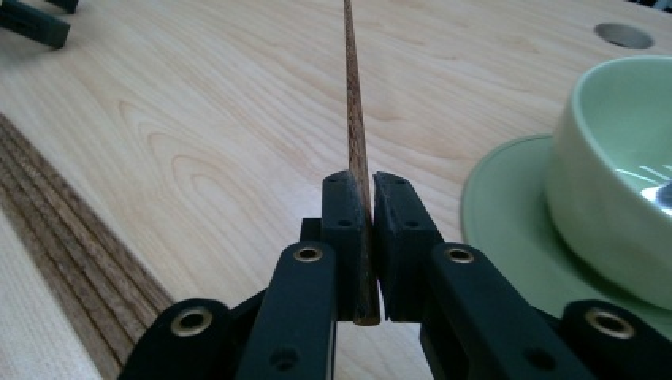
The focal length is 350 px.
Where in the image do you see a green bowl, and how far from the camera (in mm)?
(612, 197), 117 mm

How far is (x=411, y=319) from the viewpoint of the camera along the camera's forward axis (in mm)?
81

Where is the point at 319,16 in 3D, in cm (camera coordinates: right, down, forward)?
(-1.5, -16.7, 33.1)

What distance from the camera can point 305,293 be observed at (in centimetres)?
6.2

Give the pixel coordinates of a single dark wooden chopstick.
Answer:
[357,119]

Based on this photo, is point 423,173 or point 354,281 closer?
point 354,281

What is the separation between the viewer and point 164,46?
0.959ft

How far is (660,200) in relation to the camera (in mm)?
155

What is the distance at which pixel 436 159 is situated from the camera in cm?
21.4

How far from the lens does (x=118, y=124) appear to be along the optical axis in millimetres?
229

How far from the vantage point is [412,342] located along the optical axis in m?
0.146

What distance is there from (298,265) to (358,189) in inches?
1.51

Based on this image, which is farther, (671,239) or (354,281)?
(671,239)

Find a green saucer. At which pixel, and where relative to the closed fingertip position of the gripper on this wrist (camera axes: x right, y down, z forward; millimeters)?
[509, 197], offset (88, -2, 78)

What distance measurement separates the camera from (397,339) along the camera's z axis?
147mm

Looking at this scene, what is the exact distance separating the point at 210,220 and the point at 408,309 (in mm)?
132

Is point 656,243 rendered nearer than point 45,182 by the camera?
Yes

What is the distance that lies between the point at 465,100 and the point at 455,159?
6.4cm

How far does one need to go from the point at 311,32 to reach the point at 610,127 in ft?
0.786

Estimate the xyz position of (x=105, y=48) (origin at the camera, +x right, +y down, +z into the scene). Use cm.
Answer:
(-19.5, -12.0, 29.0)
